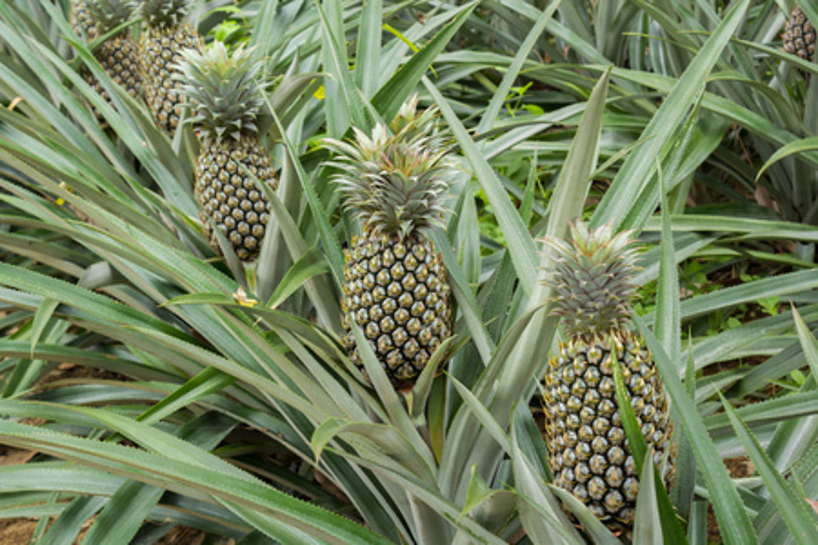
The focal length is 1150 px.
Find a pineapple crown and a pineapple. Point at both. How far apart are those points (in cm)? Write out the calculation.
Pineapple crown: pixel (395, 173), depth ≈ 114.4 cm
Pineapple: pixel (591, 376), depth ≈ 104.3 cm
Offset in the image plane ≈ 26.4 cm
Depth offset = 114.4 - 104.3 = 10.1 cm
Distance = √(offset in the image plane² + depth offset²) = √(26.4² + 10.1²) = 28.3 cm
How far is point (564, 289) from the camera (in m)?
1.045
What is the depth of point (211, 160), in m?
1.440
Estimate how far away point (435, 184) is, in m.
1.162
